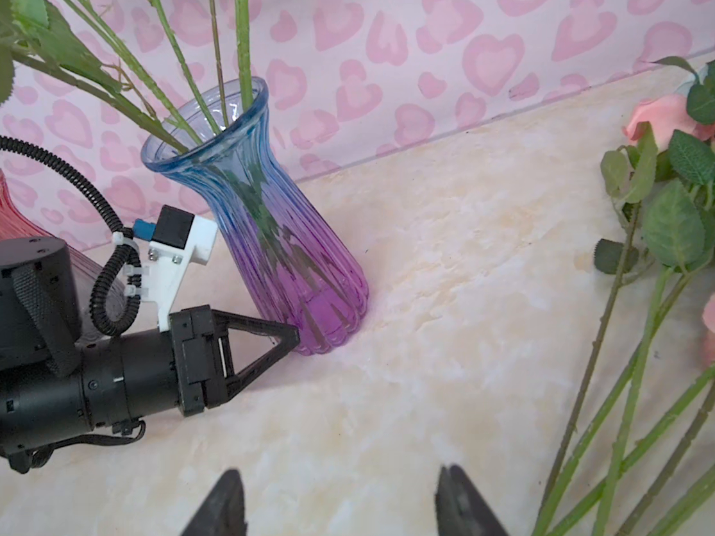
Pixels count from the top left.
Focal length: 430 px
**Question:** Suppose the blue-to-purple vase at x=301, y=272 is centered in the frame; which way should the camera turn to center the thin stem at x=660, y=285 instead, left or right?
**Answer:** Right.

**Question:** In 'from the camera, the thin stem at x=660, y=285 is on the ___ of the blue-to-purple vase at x=301, y=272', which option is correct, left or right?
**Answer:** Right.

